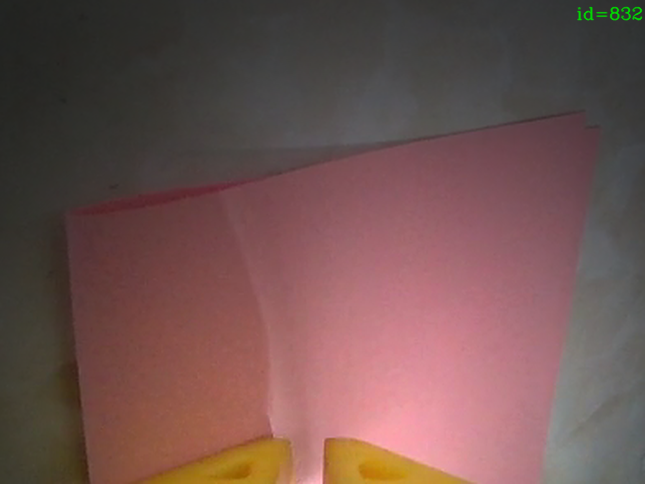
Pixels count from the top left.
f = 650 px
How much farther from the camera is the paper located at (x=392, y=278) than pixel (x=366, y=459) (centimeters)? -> That's about 2.4 cm.
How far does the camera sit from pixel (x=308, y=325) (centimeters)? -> I'd estimate 9.8 cm.
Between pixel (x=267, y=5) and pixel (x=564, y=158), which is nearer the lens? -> Pixel (x=267, y=5).
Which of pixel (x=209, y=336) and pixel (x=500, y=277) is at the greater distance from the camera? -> Pixel (x=500, y=277), it's more distant.
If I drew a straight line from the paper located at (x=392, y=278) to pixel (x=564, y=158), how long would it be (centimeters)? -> approx 4.2 cm
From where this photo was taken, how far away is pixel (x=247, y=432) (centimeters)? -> Maybe 9.5 cm.
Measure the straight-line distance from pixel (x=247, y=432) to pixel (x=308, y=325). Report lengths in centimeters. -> approx 1.8 cm
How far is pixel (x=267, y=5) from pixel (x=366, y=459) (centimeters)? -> About 5.6 cm, straight-line.
